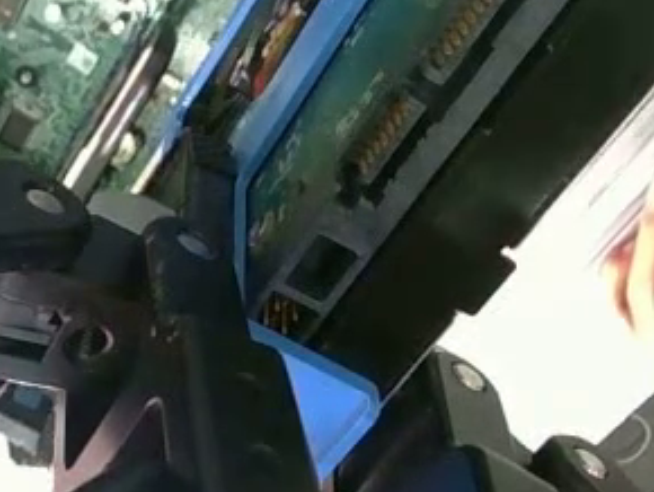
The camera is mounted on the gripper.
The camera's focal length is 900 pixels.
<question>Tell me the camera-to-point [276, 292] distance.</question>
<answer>12.4 cm</answer>
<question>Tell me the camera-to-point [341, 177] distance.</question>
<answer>11.9 cm</answer>
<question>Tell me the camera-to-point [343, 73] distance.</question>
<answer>13.5 cm</answer>
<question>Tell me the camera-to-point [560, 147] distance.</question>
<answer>11.6 cm</answer>
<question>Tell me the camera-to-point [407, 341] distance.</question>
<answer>12.8 cm</answer>
